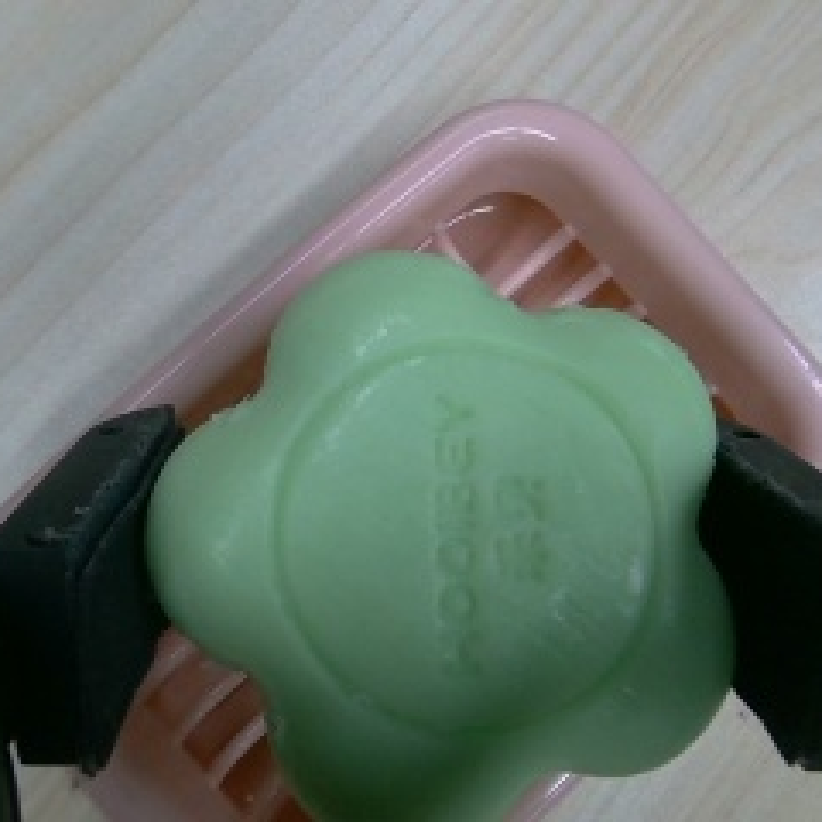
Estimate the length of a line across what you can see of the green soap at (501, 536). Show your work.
Actual span ≈ 5.7 cm
Edges: (148, 536), (693, 536)
Span in the image = 693 - 148 = 545 px
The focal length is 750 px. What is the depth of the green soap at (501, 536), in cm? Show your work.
Distance from the camera = focal length × actual span / span in the image = 750 × 5.7 / 545 = 7.8 cm
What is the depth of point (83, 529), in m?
0.068
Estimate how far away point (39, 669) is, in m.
0.067
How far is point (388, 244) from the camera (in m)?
0.118
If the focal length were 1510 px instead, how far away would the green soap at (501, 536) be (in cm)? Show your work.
Distance from the camera = focal length × actual span / span in the image = 1510 × 5.7 / 545 = 15.8 cm
